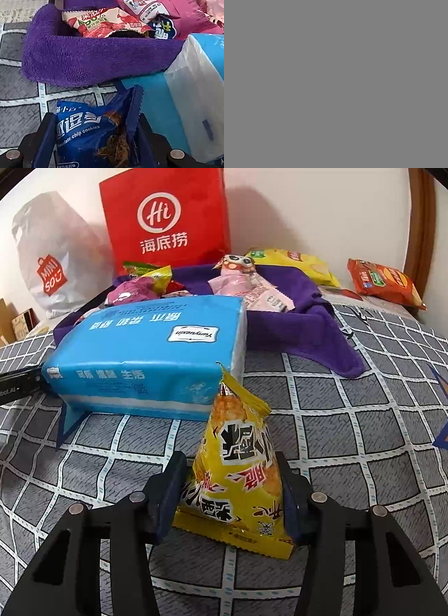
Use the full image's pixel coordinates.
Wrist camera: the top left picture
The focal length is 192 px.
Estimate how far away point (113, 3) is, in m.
0.24
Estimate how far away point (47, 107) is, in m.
0.14
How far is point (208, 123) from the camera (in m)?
0.11
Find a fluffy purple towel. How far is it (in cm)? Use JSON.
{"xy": [67, 61], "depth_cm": 13.5}
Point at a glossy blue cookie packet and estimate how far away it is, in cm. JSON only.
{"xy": [94, 137], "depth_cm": 10.0}
